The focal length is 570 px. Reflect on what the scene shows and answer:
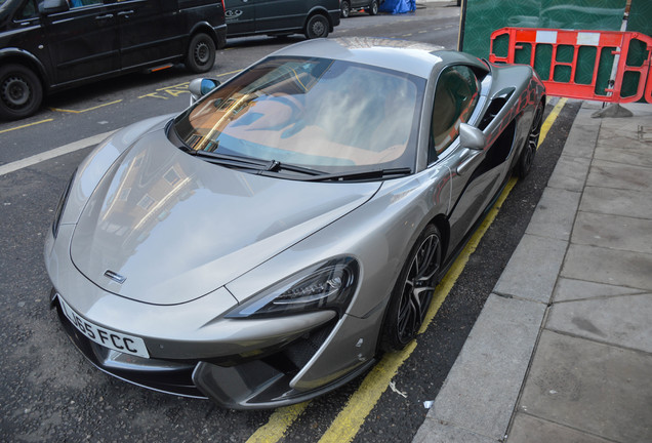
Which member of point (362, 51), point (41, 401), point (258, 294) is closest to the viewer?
point (258, 294)

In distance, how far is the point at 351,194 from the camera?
2738 millimetres

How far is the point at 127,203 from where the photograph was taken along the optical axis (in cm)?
281

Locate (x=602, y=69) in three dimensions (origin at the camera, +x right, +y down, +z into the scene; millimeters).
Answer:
(3796, -2092, 7770)

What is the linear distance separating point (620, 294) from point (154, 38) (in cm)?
757

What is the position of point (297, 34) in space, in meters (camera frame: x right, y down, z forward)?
(-0.74, -4.89, 14.78)

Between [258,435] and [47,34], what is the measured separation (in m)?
6.60

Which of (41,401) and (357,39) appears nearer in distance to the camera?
(41,401)

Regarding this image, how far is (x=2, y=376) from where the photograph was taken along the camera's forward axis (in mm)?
2801

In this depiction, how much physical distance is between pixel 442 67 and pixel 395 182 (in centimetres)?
113

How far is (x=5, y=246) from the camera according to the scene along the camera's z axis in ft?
13.1

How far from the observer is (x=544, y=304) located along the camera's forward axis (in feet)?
11.5

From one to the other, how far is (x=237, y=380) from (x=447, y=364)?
1.22 meters

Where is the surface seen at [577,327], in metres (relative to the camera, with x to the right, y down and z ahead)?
(1.44, 0.61, 3.25)

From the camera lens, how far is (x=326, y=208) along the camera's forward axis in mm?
2631

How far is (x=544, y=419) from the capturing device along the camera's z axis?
2580mm

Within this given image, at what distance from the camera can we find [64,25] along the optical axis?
7.35 m

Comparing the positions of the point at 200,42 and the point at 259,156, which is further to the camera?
the point at 200,42

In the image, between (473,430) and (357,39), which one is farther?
(357,39)

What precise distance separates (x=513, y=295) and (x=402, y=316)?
42.1 inches

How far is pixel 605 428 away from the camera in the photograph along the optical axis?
8.30 ft

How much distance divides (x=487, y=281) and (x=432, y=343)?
0.84m

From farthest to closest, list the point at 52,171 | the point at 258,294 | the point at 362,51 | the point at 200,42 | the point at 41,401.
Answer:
the point at 200,42
the point at 52,171
the point at 362,51
the point at 41,401
the point at 258,294
